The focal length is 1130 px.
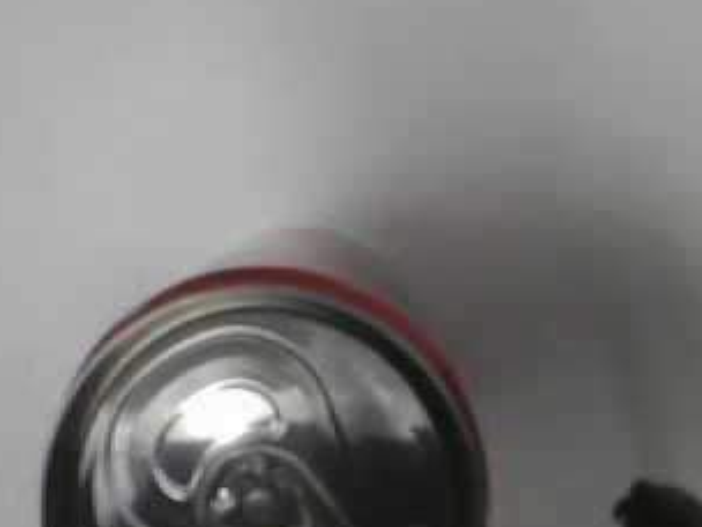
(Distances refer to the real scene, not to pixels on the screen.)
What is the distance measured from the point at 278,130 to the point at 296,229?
0.079ft

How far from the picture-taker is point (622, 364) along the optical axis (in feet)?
0.89

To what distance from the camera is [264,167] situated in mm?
271

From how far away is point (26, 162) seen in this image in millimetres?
271

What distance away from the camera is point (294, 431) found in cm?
13.0

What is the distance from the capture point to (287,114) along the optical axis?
0.27 meters

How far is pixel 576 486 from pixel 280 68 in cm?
12.2

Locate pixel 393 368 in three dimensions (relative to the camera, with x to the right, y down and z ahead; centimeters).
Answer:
(0.5, 1.2, 13.1)

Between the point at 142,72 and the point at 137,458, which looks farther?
the point at 142,72

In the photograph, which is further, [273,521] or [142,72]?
[142,72]

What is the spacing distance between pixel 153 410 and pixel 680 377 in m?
0.17

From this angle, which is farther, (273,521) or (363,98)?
(363,98)

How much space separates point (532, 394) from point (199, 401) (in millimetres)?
156

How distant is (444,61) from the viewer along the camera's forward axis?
0.883ft

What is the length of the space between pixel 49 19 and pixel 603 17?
131 mm

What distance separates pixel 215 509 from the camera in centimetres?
13.0

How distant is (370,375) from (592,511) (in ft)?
0.53

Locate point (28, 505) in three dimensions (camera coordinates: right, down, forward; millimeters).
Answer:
(-80, 60, 276)

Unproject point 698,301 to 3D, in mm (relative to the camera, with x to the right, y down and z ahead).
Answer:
(81, 9, 272)

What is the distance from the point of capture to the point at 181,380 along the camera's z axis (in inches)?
5.13

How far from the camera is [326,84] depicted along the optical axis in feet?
0.88
